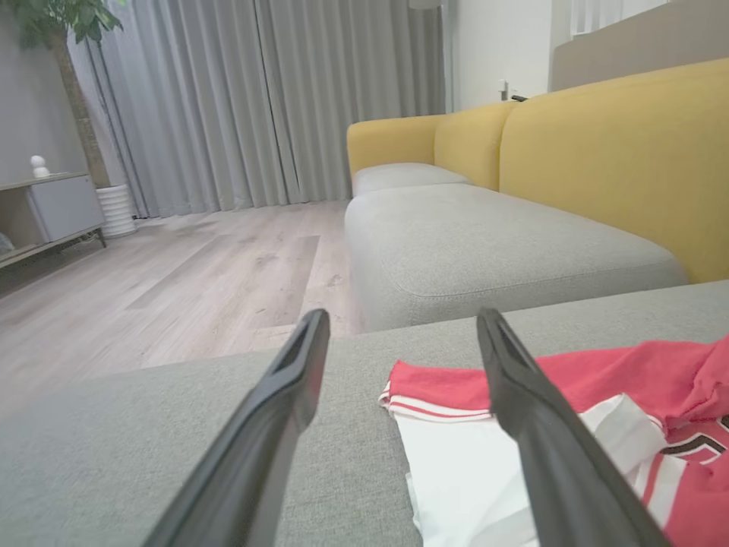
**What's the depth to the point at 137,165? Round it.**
133 inches

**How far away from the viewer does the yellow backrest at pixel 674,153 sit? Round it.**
26 inches

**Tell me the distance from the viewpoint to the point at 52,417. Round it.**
13 inches

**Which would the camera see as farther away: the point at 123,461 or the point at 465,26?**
The point at 465,26

